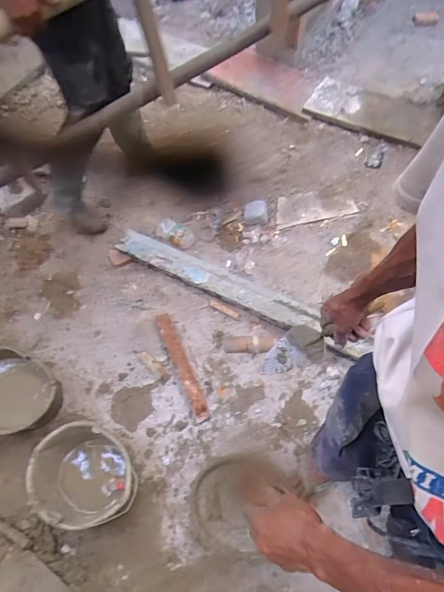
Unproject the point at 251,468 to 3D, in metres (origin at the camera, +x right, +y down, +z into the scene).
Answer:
(0.090, 0.524, 1.127)

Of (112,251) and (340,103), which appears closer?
(112,251)

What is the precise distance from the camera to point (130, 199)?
1.976 metres

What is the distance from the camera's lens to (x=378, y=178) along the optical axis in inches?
76.54

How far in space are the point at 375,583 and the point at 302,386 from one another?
3.608 ft

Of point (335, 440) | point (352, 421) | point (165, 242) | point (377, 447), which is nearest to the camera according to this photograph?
point (377, 447)

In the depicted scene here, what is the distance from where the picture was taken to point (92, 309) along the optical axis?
1628mm

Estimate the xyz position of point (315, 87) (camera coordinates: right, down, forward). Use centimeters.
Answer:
(56.5, -125.9, 233.1)

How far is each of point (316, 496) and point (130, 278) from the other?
3.686ft

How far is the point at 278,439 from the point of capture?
4.369 ft

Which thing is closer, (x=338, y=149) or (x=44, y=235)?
(x=44, y=235)

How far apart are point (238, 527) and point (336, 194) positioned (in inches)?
59.77

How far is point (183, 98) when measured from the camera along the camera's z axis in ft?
7.564

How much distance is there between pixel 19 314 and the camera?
1634 millimetres

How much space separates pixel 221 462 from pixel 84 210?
1.342 metres

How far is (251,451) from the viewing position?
4.306 feet

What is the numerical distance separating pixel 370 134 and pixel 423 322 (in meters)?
2.150

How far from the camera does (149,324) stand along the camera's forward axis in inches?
61.65

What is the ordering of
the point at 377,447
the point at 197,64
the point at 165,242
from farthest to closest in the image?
1. the point at 165,242
2. the point at 197,64
3. the point at 377,447

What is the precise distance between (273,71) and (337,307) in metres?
2.003

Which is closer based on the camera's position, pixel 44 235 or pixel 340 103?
pixel 44 235

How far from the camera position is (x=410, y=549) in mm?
396

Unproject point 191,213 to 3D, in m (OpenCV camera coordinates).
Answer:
(-0.158, -0.419, 1.940)
